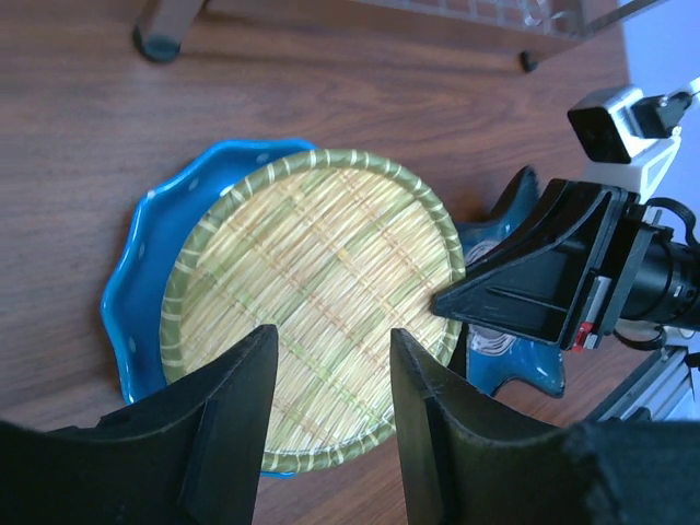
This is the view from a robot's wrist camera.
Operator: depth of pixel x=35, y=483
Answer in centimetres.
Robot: 4.0 cm
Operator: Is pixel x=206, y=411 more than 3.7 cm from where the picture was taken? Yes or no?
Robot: Yes
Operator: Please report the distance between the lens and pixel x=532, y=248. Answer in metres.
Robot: 0.255 m
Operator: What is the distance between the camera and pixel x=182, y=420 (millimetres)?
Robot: 71 mm
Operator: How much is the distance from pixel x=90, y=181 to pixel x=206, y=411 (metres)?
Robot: 0.186 m
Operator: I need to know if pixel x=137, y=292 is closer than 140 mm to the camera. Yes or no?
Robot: No
